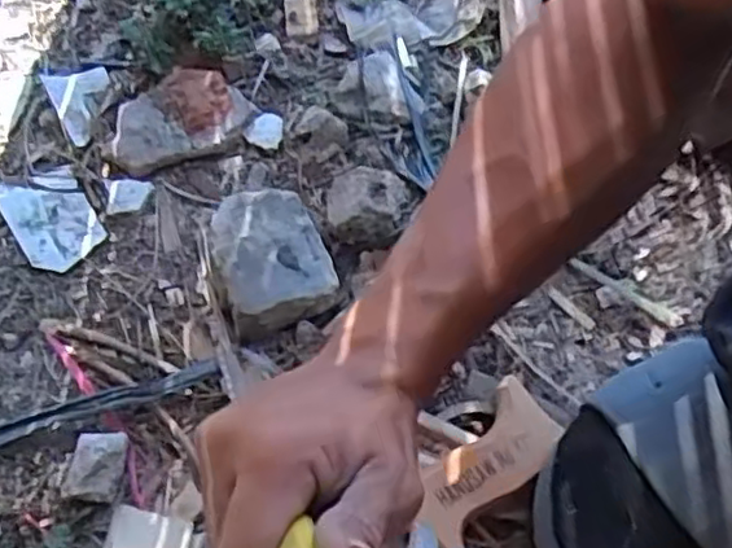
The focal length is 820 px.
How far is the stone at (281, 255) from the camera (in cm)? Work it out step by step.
Edges: (236, 192), (291, 325)
Real span ≈ 9.6 cm
Span in the image = sqrt((291 - 236)^2 + (325 - 192)^2) = 144 px
Depth = focal length * real span / span in the image = 820 * 9.6 / 144 = 54.7 cm
